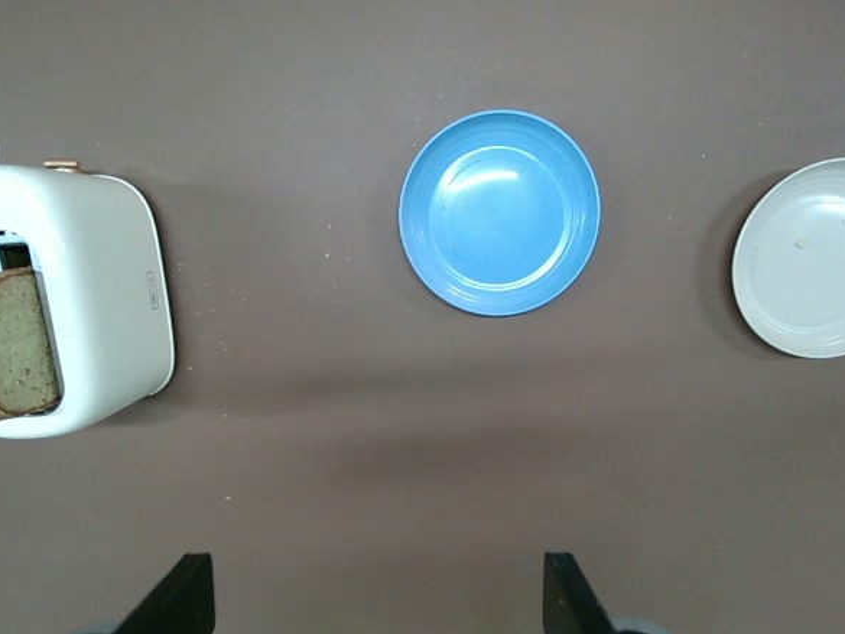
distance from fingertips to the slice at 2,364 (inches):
15.1
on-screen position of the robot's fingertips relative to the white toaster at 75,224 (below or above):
below
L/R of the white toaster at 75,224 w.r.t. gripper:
left
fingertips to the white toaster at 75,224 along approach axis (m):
0.299
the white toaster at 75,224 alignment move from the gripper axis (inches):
left by 10.5, up by 5.5
